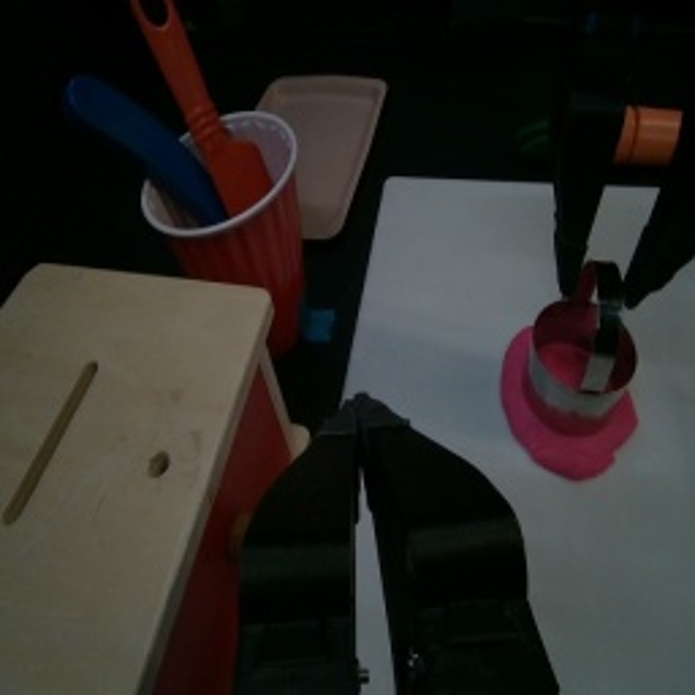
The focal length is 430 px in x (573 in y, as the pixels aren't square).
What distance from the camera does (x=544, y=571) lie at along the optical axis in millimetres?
219

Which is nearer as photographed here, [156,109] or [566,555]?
[566,555]

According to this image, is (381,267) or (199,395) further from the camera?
(381,267)

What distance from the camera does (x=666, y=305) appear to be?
0.287 meters

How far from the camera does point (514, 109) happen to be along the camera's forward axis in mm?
425

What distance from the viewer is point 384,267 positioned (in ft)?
1.119

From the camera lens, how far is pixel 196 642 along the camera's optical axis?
166 mm

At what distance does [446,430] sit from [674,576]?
0.125 m

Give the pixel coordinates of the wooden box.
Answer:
(112,381)

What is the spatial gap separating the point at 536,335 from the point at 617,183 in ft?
0.660

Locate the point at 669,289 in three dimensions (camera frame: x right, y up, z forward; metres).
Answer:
(0.225, 0.031, 0.294)

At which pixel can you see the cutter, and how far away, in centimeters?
[579,359], 21.6 centimeters

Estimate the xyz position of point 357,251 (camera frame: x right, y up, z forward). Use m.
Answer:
(0.008, 0.062, 0.357)

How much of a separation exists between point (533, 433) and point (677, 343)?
115mm

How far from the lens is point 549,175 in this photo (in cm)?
36.9

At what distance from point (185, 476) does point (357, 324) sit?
179mm

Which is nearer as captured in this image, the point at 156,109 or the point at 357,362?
the point at 357,362

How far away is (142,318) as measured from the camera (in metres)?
0.200

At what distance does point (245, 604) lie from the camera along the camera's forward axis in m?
0.070
